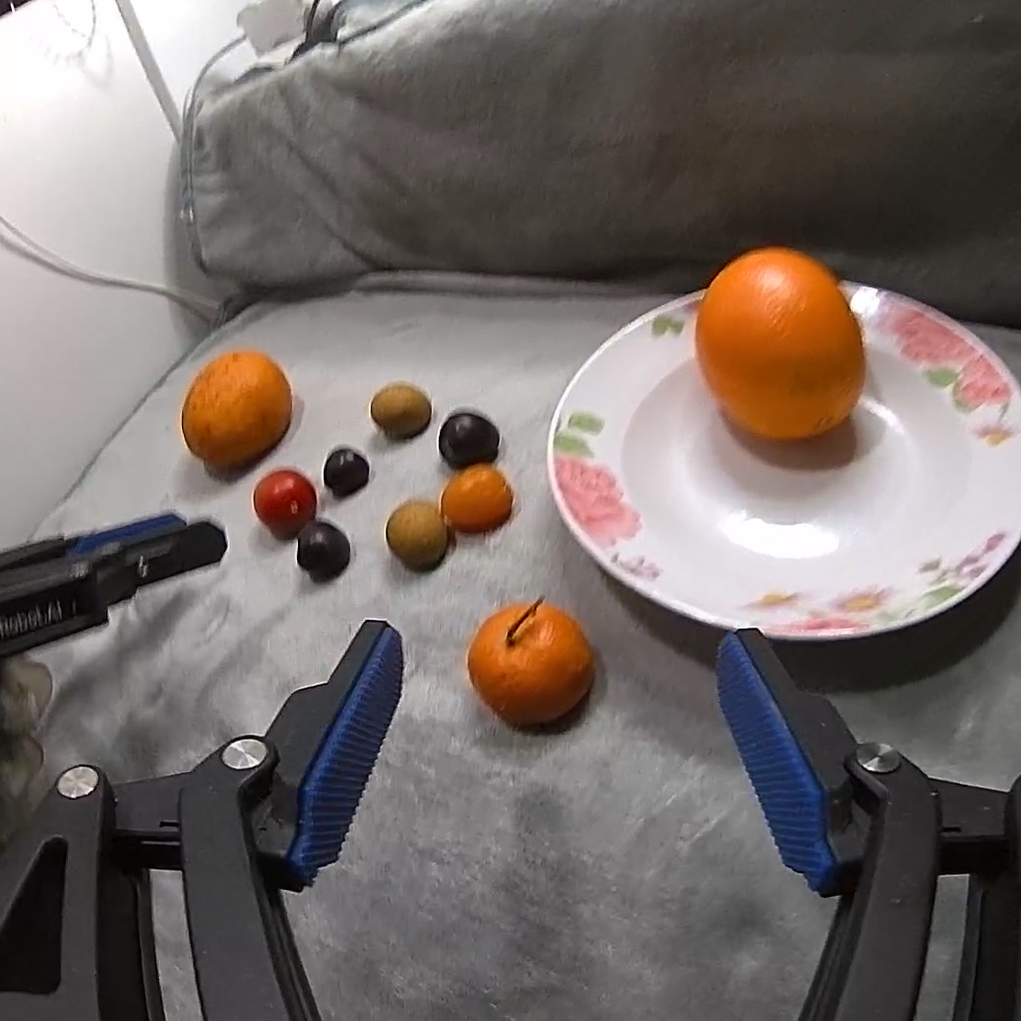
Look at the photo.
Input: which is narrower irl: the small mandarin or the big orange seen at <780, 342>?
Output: The small mandarin
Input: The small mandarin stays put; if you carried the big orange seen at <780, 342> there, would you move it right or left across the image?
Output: Left
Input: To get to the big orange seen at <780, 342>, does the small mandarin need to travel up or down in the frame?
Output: Up
